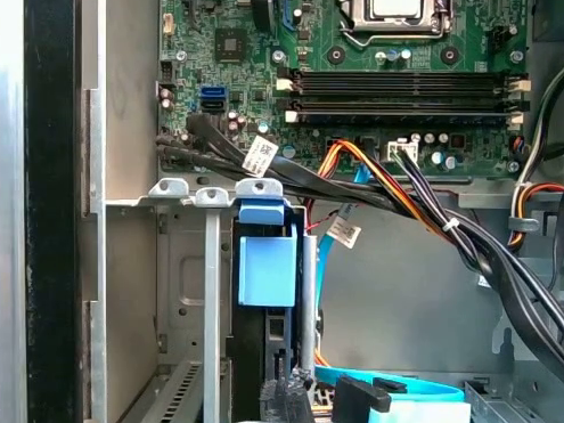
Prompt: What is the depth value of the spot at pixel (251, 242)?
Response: about 17 cm

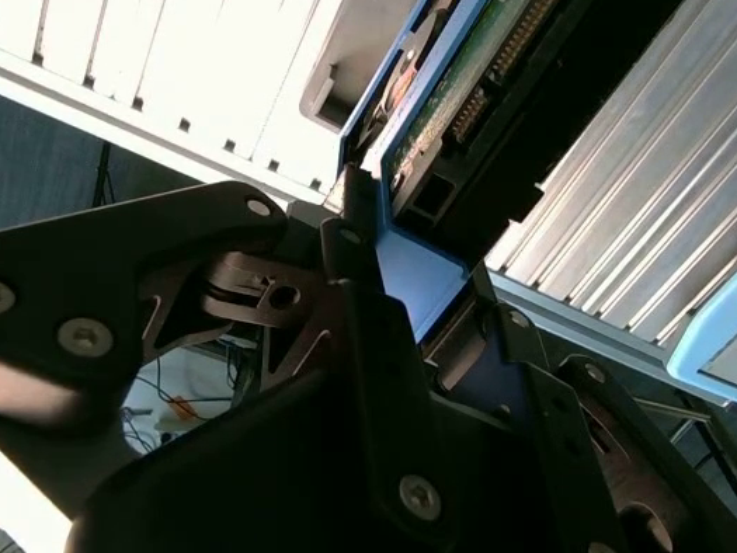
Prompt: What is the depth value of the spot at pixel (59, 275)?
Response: about 8 cm

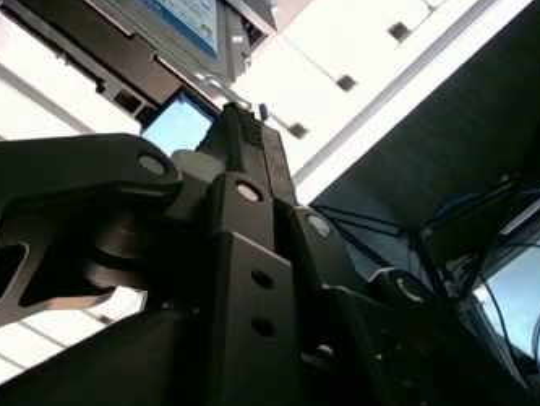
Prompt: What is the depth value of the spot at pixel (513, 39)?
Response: about 123 cm

